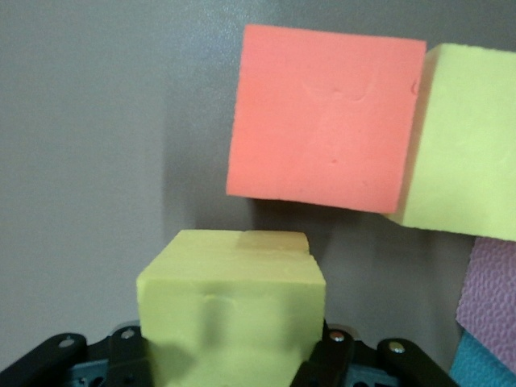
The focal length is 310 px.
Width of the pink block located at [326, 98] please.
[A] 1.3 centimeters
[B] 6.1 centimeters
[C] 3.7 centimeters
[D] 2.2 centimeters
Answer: [B] 6.1 centimeters
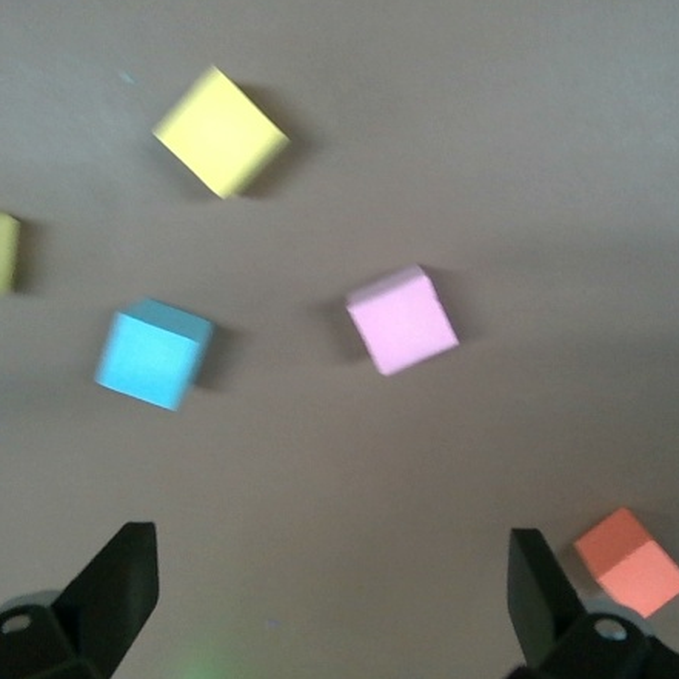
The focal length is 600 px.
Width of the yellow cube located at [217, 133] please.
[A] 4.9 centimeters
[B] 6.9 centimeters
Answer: [B] 6.9 centimeters
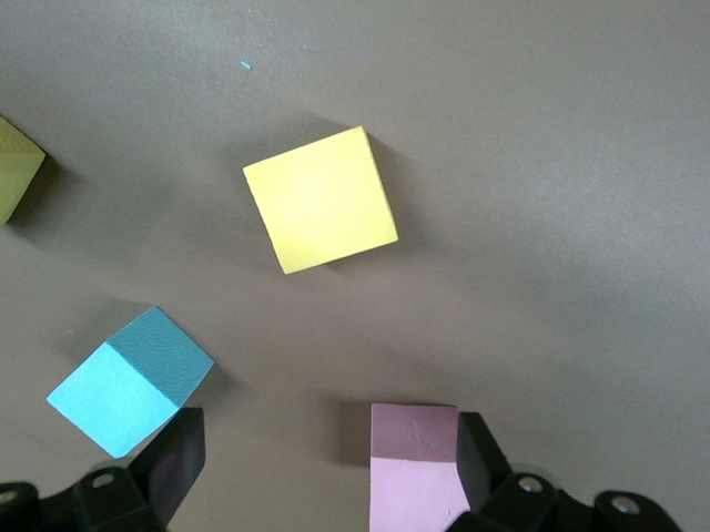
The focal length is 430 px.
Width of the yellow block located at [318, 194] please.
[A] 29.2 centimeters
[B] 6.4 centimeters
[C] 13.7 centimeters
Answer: [B] 6.4 centimeters
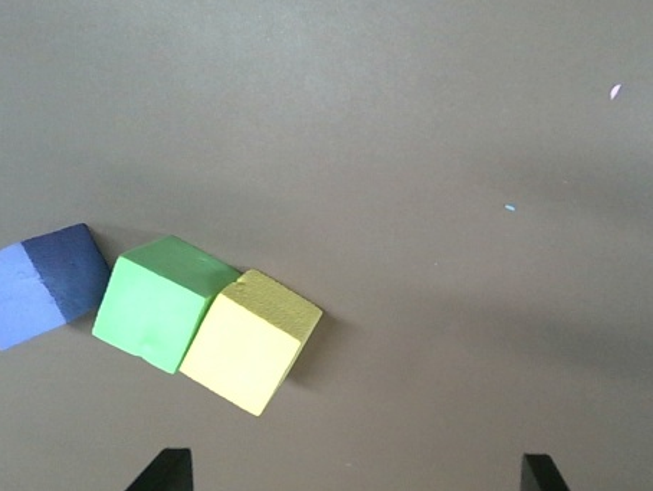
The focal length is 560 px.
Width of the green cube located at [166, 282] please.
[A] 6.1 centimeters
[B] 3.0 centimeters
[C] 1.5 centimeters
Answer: [A] 6.1 centimeters
